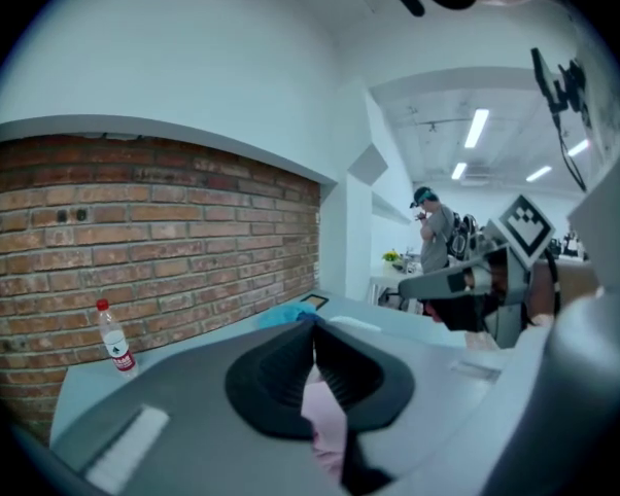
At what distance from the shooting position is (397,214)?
8.632 ft

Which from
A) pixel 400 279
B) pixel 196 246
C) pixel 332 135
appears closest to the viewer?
pixel 196 246

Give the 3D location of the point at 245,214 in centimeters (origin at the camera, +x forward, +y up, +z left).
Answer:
(59.8, 13.6, 26.3)

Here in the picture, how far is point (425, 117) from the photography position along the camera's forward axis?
1.737 m

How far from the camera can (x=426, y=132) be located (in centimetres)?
211.6

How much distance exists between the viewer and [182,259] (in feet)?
1.402

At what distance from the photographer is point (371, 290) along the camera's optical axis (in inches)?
49.77

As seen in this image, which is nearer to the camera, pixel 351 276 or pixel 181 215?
pixel 181 215

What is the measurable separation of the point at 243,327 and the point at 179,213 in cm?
47.8

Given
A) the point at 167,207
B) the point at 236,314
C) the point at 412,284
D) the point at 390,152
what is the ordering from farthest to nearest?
1. the point at 390,152
2. the point at 236,314
3. the point at 167,207
4. the point at 412,284

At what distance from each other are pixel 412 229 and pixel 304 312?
181.12 inches

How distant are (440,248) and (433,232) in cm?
16.9

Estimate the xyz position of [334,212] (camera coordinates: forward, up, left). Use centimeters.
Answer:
(91.1, 21.4, -14.6)

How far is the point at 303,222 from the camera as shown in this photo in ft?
2.836

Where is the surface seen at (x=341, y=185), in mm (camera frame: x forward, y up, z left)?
(859, 365, -184)

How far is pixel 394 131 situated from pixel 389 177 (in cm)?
148.4

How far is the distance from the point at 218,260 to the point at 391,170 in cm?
246.5

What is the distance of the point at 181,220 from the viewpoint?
1.367 feet

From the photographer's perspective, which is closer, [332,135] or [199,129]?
[199,129]

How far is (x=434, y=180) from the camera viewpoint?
3.835 metres

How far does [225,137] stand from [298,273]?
2.319 feet

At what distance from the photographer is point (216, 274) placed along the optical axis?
522mm

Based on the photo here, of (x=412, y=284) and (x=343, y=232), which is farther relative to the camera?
(x=343, y=232)
